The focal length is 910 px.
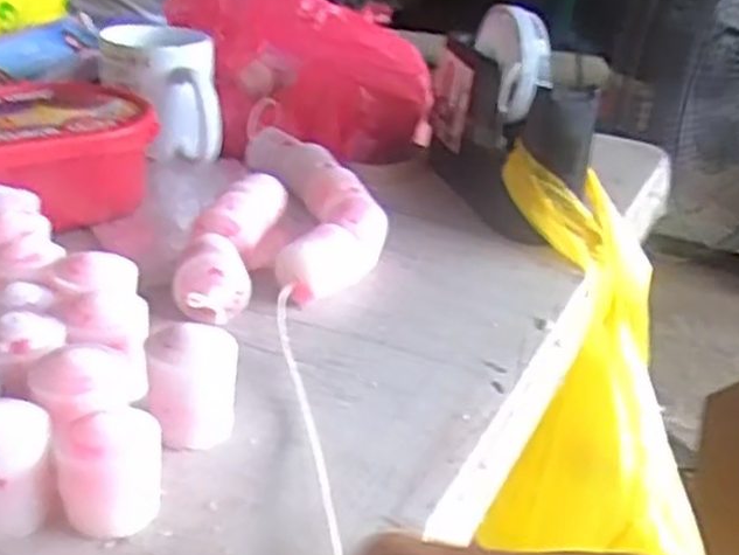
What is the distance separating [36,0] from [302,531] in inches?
35.47

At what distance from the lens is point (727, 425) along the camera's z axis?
3.658 feet

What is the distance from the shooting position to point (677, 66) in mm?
1107

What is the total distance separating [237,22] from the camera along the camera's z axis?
79.0 cm

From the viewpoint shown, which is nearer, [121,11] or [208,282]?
[208,282]

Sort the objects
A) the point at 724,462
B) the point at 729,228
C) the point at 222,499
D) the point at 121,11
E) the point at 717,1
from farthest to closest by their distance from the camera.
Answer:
the point at 121,11 → the point at 729,228 → the point at 724,462 → the point at 717,1 → the point at 222,499

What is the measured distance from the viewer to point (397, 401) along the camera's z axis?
432mm

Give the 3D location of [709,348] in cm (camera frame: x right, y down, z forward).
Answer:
(68.6, 14.4, 187.4)

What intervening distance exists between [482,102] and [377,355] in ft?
0.791

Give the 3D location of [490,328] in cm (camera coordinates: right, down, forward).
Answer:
(6.6, 2.8, 50.1)

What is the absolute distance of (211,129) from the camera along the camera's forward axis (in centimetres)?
69.1

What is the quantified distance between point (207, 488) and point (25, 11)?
0.845m

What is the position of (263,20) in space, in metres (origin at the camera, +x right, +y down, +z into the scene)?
(-0.088, -0.213, 0.757)

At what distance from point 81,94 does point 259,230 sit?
20.4cm

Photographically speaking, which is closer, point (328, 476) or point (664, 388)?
point (328, 476)

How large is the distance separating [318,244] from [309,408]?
117 mm

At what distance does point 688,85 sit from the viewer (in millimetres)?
1082

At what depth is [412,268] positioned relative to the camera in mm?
562

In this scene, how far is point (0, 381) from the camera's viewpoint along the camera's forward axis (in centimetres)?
35.8

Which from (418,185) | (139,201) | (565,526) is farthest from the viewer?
(565,526)

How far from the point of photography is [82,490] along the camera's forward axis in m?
0.325

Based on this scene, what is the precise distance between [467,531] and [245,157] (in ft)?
1.271

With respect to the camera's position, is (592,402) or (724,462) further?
(724,462)
